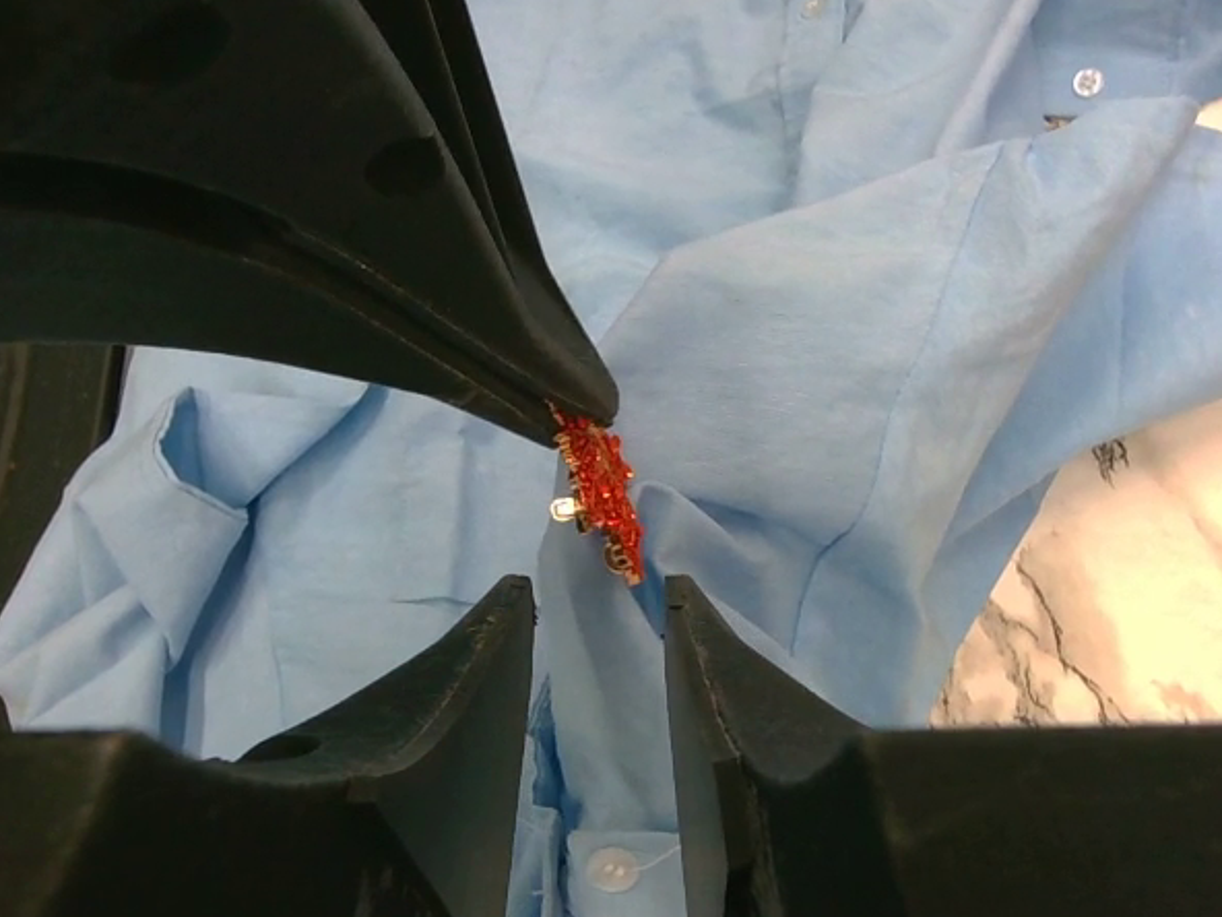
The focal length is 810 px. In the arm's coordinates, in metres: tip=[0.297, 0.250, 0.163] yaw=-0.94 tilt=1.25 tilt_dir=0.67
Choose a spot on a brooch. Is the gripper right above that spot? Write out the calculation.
Brooch: pixel (595, 492)
Where the gripper would land: (613, 621)
Offset right in the image ≈ 0.002 m
Offset up in the image ≈ 0.017 m
Image right, in the arm's axes = (cos(yaw), sin(yaw)) = (cos(-0.94), sin(-0.94)) = (0.590, -0.808)
Image up, in the arm's axes = (-sin(yaw), cos(yaw)) = (0.808, 0.590)
Move = offset right × image right + offset up × image up = 0.002 × (0.590, -0.808) + 0.017 × (0.808, 0.590) = (0.015, 0.008) m
Goal = tip + move = (0.297, 0.250) + (0.015, 0.008) = (0.312, 0.258) m
Length of the move = √(0.015² + 0.008²) = 0.017 m
Lined up (within 0.02 m)? 0.017 < 0.02, so yes
